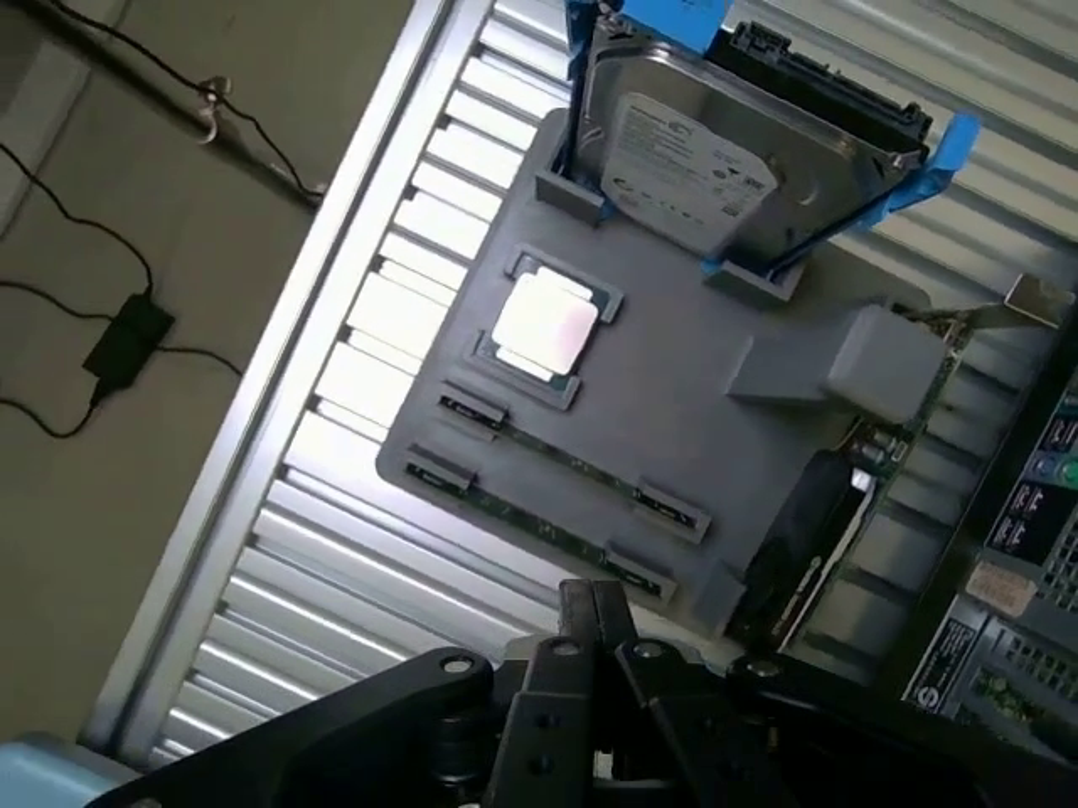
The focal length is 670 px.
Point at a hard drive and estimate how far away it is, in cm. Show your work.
Position in the image: (738, 150)
Endpoints: (588, 67), (861, 208)
Apparent size = √((861 − 588)² + (208 − 67)²) = 307 px
Real size ≈ 9.8 cm
Depth = focal length × real size ÷ apparent size = 670 × 9.8 ÷ 307 = 21.4 cm
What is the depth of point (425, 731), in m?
0.10
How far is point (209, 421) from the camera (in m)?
1.18
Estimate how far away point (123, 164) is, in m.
1.17
